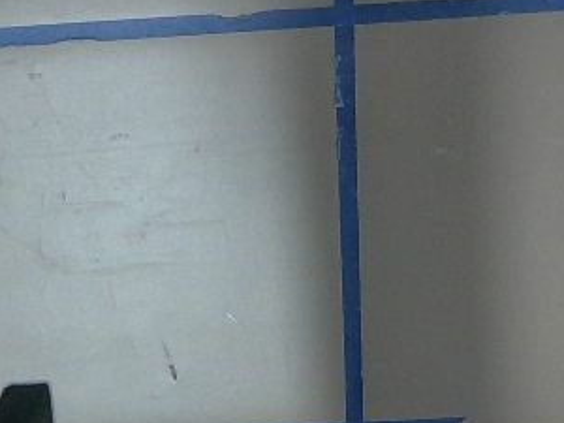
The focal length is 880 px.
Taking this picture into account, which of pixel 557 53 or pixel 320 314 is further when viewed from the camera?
pixel 320 314

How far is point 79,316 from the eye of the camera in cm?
47.8

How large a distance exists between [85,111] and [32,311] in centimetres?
11.6

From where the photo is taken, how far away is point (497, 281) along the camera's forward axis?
480 millimetres

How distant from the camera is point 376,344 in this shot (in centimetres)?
49.1

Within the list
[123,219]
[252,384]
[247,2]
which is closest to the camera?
[247,2]

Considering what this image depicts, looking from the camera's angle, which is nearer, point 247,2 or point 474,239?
point 247,2

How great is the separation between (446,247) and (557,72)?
0.348 ft

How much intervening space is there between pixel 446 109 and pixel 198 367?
195 mm

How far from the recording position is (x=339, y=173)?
1.499ft

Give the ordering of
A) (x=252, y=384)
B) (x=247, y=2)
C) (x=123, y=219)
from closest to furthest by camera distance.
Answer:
(x=247, y=2) → (x=123, y=219) → (x=252, y=384)

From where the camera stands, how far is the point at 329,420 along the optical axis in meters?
0.506

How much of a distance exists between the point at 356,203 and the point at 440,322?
0.277 feet

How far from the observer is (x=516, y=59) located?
0.440 meters

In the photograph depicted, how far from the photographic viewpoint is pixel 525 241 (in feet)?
1.553

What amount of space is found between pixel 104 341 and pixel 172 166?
4.26 inches

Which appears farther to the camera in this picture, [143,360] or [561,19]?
[143,360]

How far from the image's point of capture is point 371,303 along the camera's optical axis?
1.582 ft

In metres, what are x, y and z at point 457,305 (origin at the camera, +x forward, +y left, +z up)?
(0.484, -0.096, -0.051)

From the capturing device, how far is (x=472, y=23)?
0.434 m

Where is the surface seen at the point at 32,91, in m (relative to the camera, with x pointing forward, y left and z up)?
(0.436, 0.125, 0.060)

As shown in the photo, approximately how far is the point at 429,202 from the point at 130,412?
0.205 m

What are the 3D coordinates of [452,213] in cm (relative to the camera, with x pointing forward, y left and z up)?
(46.7, -8.9, -0.1)
